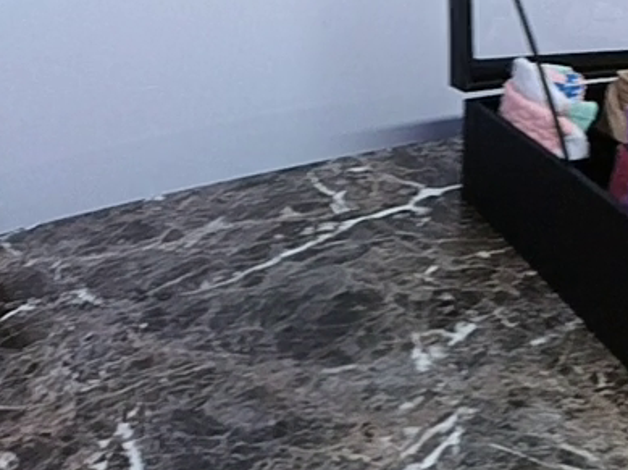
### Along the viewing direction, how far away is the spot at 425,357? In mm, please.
approximately 270 mm

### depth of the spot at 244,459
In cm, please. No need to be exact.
approximately 23 cm

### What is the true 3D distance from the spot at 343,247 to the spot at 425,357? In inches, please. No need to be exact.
approximately 4 in

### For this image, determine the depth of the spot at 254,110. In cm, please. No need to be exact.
approximately 46 cm

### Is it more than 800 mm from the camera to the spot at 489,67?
no

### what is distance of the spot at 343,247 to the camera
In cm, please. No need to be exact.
approximately 36 cm

